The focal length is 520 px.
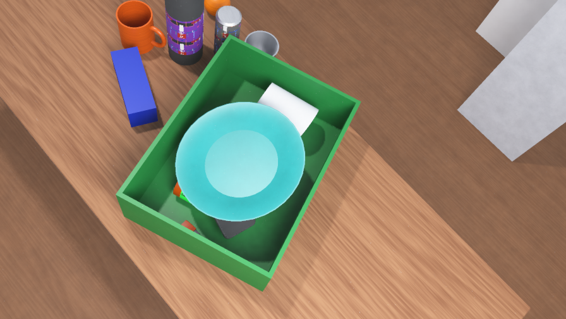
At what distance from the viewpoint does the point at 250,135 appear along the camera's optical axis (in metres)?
0.99

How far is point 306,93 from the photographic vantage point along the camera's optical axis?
1.09m

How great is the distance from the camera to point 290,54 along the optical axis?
2.37m

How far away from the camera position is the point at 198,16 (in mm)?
1024

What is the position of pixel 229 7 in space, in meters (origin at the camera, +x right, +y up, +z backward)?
(-0.110, 0.311, -1.068)

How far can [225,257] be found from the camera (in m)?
0.89

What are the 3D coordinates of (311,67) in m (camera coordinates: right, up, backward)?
(0.127, 0.417, -2.355)

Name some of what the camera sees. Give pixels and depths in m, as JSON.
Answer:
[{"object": "cup", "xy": [289, 106], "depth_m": 1.045}, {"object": "plate", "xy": [240, 161], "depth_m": 0.969}, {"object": "block", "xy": [134, 87], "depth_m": 1.048}, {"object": "mug", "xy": [138, 18], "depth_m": 1.143}]

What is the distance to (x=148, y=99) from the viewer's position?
1.04m

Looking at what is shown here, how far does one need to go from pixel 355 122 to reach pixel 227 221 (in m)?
1.40

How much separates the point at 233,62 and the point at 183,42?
0.377 ft

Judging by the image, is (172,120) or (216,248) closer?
(216,248)

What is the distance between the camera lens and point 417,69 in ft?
8.02

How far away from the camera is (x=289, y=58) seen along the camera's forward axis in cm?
235.6

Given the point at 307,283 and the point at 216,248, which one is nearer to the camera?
the point at 216,248

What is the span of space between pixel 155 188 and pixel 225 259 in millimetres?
227

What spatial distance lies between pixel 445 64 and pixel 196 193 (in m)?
1.88

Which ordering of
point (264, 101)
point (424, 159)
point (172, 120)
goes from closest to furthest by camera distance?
point (172, 120) < point (264, 101) < point (424, 159)
